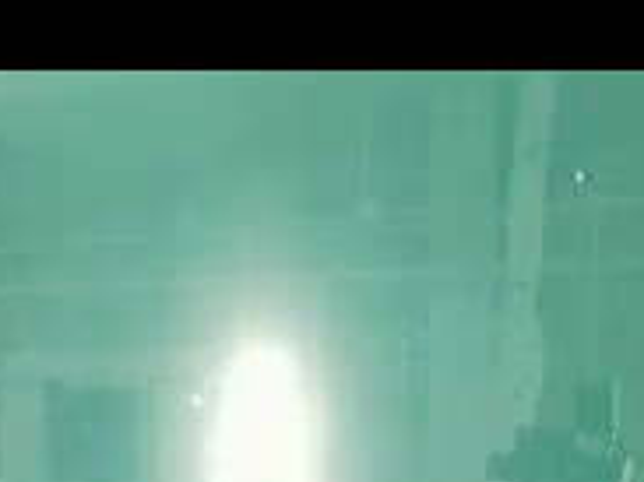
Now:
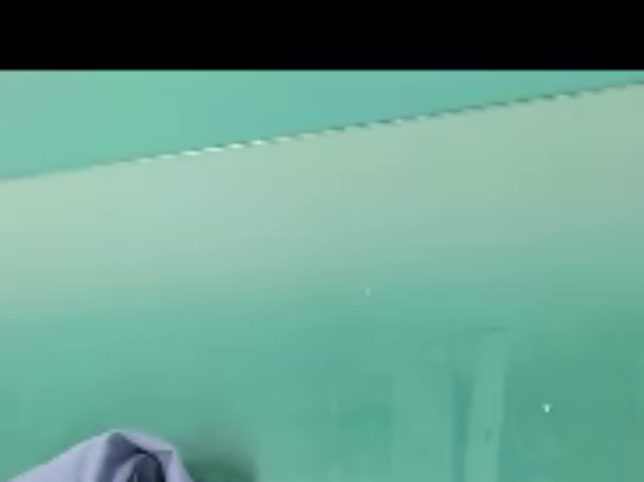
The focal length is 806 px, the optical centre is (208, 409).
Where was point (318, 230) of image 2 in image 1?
out of view
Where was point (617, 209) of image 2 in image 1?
out of view
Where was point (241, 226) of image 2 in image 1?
out of view
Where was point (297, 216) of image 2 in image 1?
out of view
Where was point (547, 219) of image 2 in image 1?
out of view
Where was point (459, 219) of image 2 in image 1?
out of view
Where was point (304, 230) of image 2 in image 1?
out of view
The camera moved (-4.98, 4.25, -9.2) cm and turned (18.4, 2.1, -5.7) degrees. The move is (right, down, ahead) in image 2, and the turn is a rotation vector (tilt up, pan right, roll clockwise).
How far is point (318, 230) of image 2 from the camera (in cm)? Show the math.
Same point in image 1: out of view, so can't triangulate
Estimated depth ≈ 65.1 cm
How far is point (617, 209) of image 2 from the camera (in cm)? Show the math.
Same point in image 1: out of view, so can't triangulate
Estimated depth ≈ 57.7 cm
